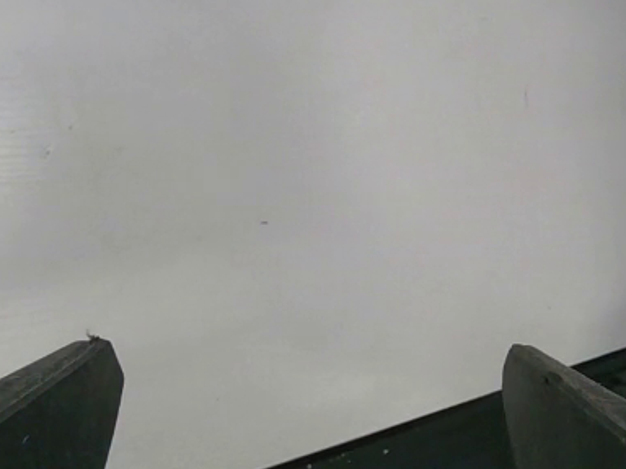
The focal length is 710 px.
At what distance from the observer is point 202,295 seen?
40.2cm

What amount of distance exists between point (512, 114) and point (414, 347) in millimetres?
192

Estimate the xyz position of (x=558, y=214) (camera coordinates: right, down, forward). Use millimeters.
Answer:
(192, -16, 550)

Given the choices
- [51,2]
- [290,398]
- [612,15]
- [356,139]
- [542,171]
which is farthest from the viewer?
[612,15]

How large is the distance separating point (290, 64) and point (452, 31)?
0.441 ft

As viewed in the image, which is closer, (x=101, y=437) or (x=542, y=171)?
(x=101, y=437)

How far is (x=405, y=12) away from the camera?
481 millimetres

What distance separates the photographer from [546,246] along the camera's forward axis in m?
0.54

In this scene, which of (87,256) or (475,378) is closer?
(87,256)

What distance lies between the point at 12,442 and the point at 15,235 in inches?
10.86

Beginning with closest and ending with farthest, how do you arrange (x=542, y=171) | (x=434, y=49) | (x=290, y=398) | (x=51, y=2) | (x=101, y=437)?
(x=101, y=437) → (x=51, y=2) → (x=290, y=398) → (x=434, y=49) → (x=542, y=171)

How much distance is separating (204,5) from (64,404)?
0.33 meters

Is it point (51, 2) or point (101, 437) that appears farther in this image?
point (51, 2)

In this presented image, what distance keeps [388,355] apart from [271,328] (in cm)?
8.9

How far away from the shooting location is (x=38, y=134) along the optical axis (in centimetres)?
36.2

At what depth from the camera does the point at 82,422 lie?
12.8cm

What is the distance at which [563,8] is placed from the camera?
0.56 meters

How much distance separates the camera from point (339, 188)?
45.0 cm

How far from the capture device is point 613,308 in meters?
0.58

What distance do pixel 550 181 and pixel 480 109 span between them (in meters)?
0.09

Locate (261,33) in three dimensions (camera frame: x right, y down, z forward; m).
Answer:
(-0.030, -0.119, 0.427)

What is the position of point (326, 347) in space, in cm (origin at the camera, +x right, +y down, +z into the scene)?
(0.9, 7.1, 44.1)

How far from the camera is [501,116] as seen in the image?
52.2 centimetres
